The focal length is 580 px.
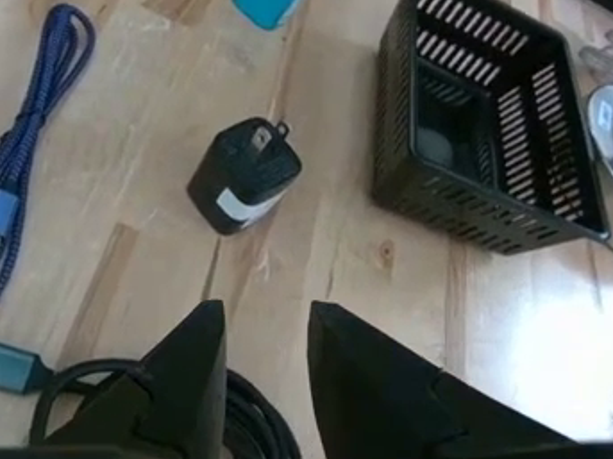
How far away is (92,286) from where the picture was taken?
0.216 meters

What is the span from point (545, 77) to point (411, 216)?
13.5 centimetres

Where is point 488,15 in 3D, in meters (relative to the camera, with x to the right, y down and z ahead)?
(0.107, -0.128, 0.365)

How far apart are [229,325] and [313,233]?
0.068 meters

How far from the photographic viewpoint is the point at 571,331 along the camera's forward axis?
1.097 ft

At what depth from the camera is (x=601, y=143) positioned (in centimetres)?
38.3

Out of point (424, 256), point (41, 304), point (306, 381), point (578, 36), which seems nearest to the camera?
point (41, 304)

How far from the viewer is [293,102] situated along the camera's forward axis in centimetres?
31.9

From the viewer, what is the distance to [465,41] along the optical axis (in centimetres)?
37.7

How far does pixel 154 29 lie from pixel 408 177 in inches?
5.90

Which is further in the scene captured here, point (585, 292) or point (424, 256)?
point (585, 292)

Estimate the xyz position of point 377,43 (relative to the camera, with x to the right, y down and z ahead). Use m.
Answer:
(0.044, -0.119, 0.382)

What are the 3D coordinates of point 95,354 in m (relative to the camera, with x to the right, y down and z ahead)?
(-0.077, 0.046, 0.204)

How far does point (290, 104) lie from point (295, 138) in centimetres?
2.2

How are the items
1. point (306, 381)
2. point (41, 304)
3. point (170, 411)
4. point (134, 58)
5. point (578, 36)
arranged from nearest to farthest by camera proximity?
1. point (170, 411)
2. point (41, 304)
3. point (306, 381)
4. point (134, 58)
5. point (578, 36)

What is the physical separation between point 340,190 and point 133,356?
141mm

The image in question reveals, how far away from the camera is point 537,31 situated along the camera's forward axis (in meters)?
0.371

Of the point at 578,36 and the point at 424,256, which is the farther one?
the point at 578,36

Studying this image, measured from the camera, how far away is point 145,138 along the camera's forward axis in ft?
0.856

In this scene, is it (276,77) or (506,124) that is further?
(506,124)

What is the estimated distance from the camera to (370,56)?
14.58 inches

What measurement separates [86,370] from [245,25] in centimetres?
21.9

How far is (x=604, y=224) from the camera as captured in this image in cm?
29.6
